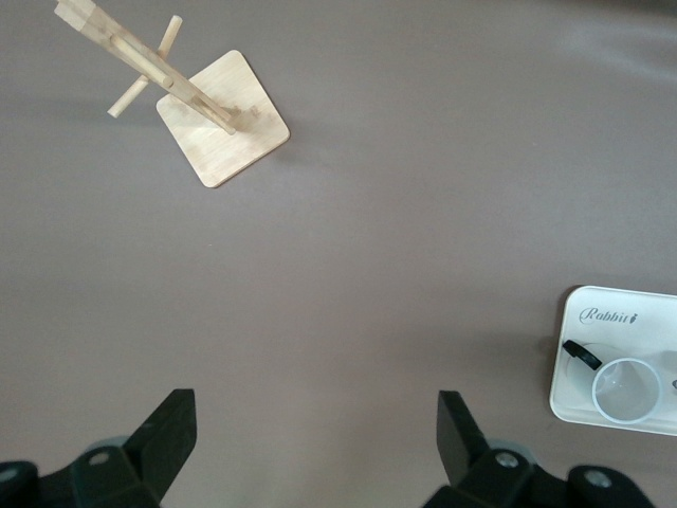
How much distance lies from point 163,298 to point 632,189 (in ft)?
2.509

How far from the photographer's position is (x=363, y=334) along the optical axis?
665 millimetres

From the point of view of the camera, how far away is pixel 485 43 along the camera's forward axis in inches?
24.47

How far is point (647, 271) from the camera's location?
2.077 feet

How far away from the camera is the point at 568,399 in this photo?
2.121ft

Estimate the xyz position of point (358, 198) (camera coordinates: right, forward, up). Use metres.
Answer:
(0.026, 0.649, 0.095)

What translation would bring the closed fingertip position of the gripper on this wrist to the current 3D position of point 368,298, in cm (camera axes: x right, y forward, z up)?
(5.3, 49.6, -0.3)

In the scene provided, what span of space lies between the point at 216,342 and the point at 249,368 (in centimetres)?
7.0

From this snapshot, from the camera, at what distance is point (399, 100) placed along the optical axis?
2.082ft

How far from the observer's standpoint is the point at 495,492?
90 mm

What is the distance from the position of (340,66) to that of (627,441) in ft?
2.473

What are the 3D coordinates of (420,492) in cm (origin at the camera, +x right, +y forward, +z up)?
(13.1, 67.9, -39.0)

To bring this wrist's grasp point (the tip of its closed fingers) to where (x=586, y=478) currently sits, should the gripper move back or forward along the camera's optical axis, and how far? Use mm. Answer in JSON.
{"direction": "back", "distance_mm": 69}

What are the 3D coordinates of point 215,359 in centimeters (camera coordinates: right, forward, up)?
(-21.1, 68.1, -16.8)

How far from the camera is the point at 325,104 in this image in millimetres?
641

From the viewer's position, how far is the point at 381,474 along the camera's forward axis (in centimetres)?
68.0

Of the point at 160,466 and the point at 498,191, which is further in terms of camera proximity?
the point at 498,191

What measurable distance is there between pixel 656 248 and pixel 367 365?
19.14 inches

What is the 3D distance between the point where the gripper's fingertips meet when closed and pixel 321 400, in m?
0.541

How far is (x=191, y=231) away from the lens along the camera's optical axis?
26.28 inches

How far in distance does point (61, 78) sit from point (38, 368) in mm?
488

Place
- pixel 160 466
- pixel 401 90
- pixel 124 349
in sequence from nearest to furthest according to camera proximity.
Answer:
pixel 160 466 → pixel 401 90 → pixel 124 349

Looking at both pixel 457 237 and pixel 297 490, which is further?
pixel 297 490

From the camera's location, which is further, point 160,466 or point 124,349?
point 124,349

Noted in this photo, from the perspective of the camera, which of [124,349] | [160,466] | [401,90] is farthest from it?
[124,349]

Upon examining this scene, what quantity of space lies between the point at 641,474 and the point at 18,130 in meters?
1.160

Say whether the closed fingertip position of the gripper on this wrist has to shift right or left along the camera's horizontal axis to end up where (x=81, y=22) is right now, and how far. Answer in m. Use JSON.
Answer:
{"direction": "left", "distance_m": 0.192}
